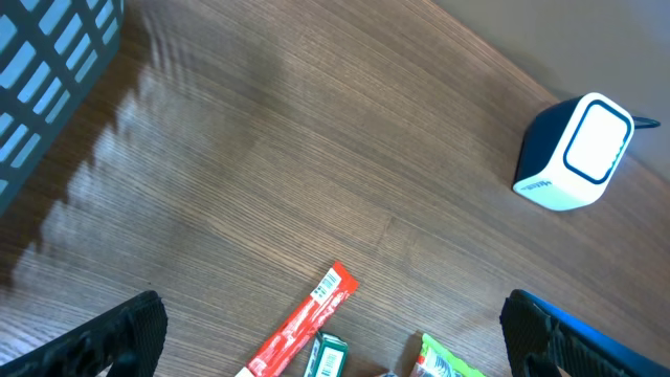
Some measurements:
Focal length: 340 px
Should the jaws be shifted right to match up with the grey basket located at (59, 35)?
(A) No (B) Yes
A
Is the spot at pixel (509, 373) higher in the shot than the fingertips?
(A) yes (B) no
B
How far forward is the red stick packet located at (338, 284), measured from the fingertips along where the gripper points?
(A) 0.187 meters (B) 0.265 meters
A
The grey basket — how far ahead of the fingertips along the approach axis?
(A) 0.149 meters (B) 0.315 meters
A
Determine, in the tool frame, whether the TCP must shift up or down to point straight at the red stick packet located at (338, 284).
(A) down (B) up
A
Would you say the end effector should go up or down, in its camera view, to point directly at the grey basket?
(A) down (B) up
B
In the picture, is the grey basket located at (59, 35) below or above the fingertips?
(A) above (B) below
A
